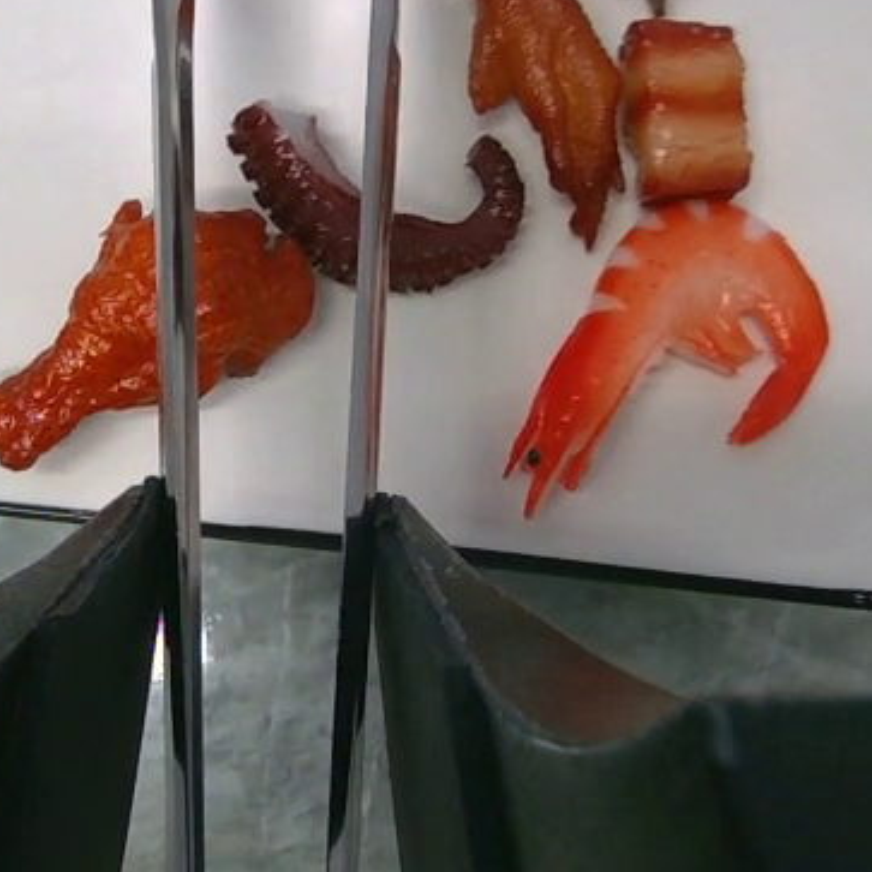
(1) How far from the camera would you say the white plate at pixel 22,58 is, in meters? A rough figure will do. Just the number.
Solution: 0.20
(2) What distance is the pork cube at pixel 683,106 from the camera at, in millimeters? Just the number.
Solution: 178
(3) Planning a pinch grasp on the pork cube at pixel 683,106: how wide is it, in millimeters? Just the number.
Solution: 22
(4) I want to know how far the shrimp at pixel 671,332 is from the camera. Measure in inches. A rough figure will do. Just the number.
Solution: 7
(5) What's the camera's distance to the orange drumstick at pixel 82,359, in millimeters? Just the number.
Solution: 180
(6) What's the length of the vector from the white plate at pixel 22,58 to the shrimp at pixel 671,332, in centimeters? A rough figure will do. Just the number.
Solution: 15
